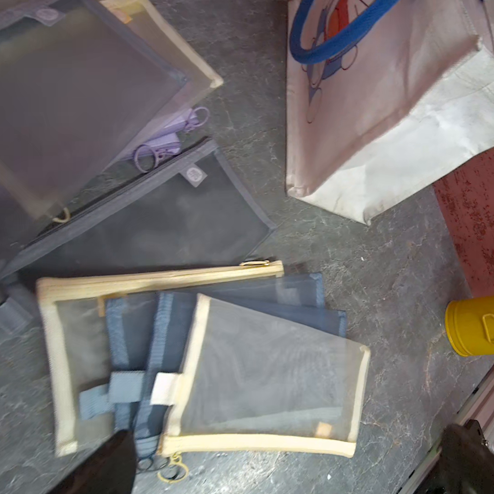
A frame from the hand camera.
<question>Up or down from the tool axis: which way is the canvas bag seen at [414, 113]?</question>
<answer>up</answer>
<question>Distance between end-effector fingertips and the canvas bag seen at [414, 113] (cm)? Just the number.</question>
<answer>28</answer>
